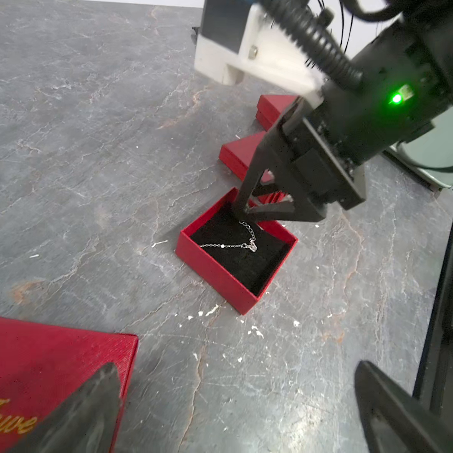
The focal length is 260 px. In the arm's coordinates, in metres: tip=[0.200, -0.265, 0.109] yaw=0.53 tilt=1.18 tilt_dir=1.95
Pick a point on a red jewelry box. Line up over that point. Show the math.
Red jewelry box: pixel (14, 365)
Where the gripper would land: (184, 407)
Gap right in the picture ≈ -0.093 m
Gap up in the picture ≈ 0.010 m
Picture right, in the arm's axes = (cos(yaw), sin(yaw)) = (cos(0.53), sin(0.53)) = (0.863, 0.506)
Picture up, in the arm's axes = (-sin(yaw), cos(yaw)) = (-0.506, 0.863)
Move = gap right · picture right + gap up · picture up = -0.093 · (0.863, 0.506) + 0.010 · (-0.506, 0.863) = (-0.085, -0.038) m
New position = tip + move = (0.200, -0.265) + (-0.085, -0.038) = (0.115, -0.303) m
Distance to move = √((-0.085)² + (-0.038)²) = 0.093 m
Lined up before moving (within 0.02 m)? 0.093 ≥ 0.02, so no
